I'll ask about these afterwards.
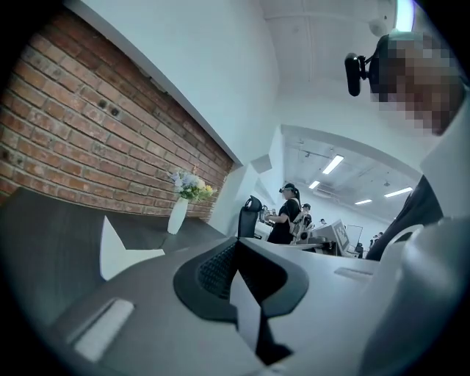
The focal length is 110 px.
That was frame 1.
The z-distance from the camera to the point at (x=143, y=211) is 54.0 centimetres.
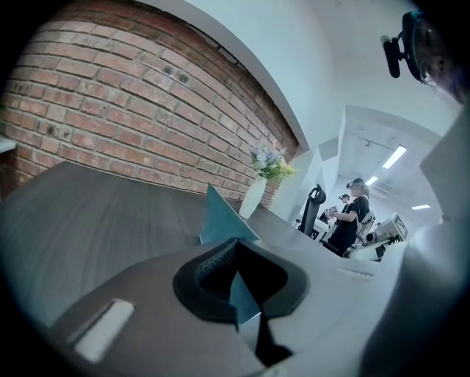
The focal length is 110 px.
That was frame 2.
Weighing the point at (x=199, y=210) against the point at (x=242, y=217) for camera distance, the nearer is the point at (x=199, y=210).
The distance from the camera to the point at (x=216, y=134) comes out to 49.1 centimetres.
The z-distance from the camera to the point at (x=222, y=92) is 42.0 centimetres.
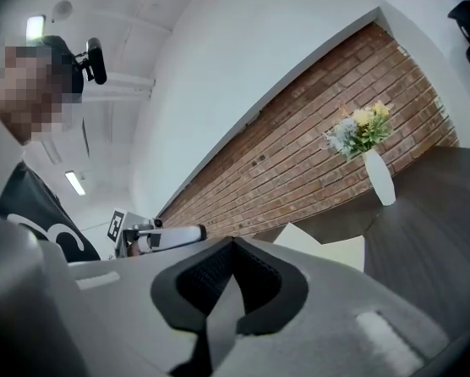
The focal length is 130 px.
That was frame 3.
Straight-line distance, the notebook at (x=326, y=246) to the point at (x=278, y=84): 70.5 centimetres.
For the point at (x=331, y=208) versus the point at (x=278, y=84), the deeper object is the point at (x=331, y=208).
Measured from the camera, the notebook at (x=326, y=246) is 36.5 centimetres away.
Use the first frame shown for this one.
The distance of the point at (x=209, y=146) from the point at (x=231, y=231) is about 98.6 centimetres.
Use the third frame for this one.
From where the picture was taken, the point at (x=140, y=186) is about 230.2 centimetres away.
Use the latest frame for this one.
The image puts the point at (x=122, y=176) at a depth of 291.7 centimetres.
